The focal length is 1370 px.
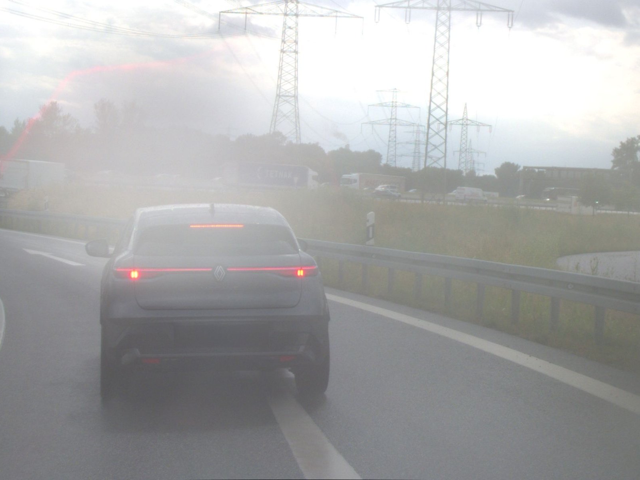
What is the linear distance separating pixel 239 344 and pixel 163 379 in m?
0.59

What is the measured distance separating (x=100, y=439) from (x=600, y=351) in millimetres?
6421

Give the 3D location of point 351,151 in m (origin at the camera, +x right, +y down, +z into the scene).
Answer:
(0.54, -1.50, 23.30)

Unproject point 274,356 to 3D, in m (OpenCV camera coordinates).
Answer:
(-0.32, 0.81, 9.62)

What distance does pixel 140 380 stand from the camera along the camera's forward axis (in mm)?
9428

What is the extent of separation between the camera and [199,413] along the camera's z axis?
947cm

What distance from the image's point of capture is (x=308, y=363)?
31.6 ft

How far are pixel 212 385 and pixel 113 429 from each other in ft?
2.43

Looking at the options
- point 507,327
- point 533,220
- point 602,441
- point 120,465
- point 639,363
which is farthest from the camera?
point 533,220

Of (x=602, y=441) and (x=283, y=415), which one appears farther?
(x=283, y=415)

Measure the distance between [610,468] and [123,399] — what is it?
134 inches

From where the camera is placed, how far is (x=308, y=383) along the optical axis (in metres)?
9.63

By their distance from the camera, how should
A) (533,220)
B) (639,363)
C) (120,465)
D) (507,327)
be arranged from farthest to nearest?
(533,220)
(507,327)
(639,363)
(120,465)

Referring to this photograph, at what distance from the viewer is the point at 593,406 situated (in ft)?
34.4

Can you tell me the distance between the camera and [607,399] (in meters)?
10.6

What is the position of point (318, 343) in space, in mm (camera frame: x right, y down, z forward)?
(-11, 723, 9625)

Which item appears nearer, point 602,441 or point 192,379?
point 602,441

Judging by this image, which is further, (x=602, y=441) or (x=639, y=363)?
(x=639, y=363)

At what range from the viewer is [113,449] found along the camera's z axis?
9.32 meters

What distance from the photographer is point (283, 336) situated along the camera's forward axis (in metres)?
9.63

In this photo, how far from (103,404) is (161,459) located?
546 millimetres

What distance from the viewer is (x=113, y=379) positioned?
946cm

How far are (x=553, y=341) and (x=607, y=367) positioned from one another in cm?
189
